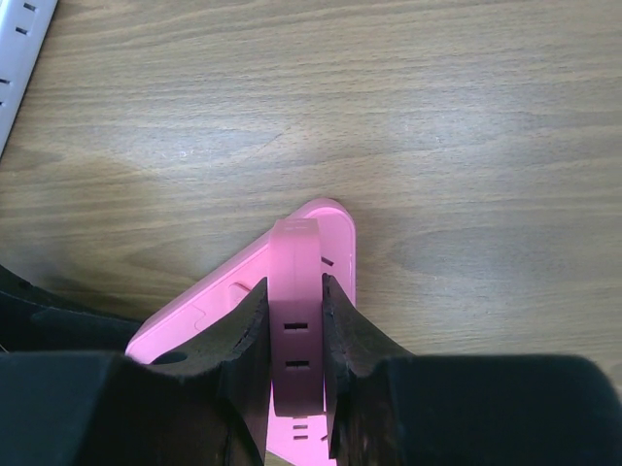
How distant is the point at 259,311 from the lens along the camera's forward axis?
4.30 inches

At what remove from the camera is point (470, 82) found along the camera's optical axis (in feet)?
0.627

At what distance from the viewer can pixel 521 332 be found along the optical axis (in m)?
0.212

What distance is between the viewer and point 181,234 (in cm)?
22.7

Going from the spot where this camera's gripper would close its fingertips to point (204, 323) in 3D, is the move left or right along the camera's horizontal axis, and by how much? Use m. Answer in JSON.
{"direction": "left", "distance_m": 0.048}

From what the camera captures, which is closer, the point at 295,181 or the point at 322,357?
the point at 322,357

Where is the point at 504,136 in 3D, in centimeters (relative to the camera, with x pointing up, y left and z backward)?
(5.1, -9.8, -19.4)

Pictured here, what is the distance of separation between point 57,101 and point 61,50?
0.028 m

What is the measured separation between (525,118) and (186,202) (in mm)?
187

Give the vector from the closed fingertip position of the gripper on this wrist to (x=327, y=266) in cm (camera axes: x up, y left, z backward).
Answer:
(0.4, -1.2, -3.9)

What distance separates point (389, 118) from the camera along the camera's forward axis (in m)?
0.200

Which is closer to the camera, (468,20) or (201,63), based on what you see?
(468,20)

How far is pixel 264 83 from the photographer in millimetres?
204

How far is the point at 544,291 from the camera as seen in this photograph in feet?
0.675

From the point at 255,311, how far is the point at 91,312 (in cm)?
14.9

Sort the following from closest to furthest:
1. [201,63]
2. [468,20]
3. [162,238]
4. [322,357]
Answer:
[322,357] → [468,20] → [201,63] → [162,238]

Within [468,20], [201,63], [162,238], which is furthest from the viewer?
[162,238]

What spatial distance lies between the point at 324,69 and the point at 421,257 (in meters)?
0.113

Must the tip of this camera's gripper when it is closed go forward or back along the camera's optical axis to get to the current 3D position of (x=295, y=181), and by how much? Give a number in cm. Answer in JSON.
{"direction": "forward", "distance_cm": 6.3}

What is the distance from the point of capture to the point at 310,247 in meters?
0.120

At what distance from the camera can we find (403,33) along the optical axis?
0.191 m

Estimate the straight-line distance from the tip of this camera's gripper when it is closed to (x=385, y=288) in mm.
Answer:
83

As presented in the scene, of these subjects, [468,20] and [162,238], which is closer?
[468,20]

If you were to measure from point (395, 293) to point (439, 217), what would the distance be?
0.049 metres

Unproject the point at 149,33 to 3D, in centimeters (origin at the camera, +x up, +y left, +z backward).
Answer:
(11.0, 8.9, -20.7)

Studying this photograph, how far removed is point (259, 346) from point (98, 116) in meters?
0.189

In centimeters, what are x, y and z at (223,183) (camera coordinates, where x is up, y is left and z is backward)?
(3.0, 5.1, -21.8)
